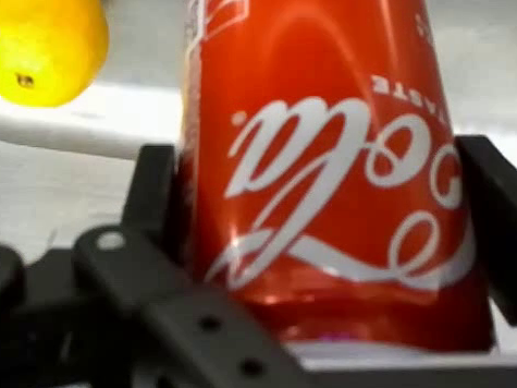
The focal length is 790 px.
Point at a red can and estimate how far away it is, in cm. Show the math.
Position in the image: (310, 38)
Endpoints: (180, 171), (448, 118)
Size in pixels = sqrt((448 - 180)^2 + (171 - 118)^2) = 273 px
Actual size ≈ 5.0 cm
Depth = focal length * actual size / size in pixels = 790 * 5.0 / 273 = 14.5 cm
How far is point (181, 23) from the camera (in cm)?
36.7
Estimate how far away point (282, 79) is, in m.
0.143
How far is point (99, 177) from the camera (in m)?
0.396
